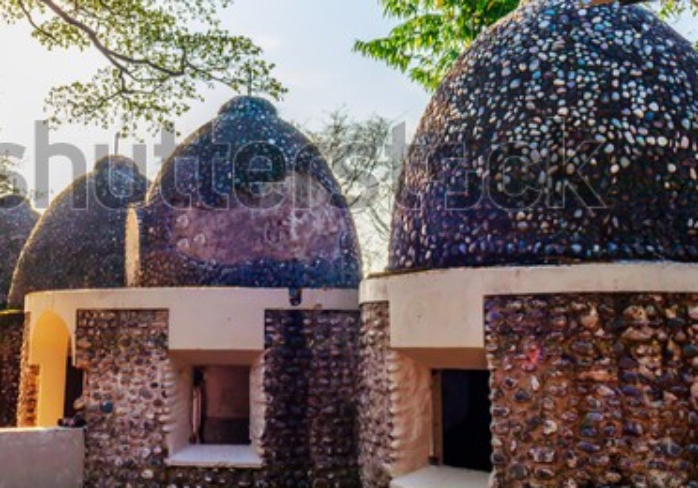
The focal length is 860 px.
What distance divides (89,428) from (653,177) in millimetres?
7100

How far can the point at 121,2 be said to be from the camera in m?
12.6

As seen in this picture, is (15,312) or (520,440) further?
(15,312)

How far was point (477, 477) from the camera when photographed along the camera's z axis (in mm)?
7957

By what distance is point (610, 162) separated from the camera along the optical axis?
745 centimetres

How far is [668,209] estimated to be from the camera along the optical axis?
24.4 ft

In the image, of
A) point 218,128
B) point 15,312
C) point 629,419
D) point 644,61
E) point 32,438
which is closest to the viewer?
point 629,419

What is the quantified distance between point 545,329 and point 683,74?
9.55ft

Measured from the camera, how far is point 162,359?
405 inches

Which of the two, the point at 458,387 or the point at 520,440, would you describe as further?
the point at 458,387

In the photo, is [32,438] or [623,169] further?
[32,438]

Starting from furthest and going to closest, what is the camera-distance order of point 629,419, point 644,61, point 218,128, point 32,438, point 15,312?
point 15,312 > point 218,128 > point 32,438 > point 644,61 > point 629,419

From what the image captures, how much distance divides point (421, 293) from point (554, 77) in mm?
2293

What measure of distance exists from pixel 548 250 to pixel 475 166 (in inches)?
40.5

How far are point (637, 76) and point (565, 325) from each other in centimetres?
247

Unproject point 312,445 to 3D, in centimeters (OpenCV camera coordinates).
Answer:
(-44, 239, 1038)

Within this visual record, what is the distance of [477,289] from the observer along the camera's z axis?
7.33m

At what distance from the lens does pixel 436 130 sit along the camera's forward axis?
852cm

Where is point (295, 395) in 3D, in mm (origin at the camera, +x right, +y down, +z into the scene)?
(-653, 1813, 10461)

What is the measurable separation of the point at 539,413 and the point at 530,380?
27cm

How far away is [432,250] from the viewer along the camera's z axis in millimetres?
8162

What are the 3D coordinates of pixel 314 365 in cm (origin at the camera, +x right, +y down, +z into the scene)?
(-43, 147, 1057)

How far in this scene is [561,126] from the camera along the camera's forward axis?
24.9 ft
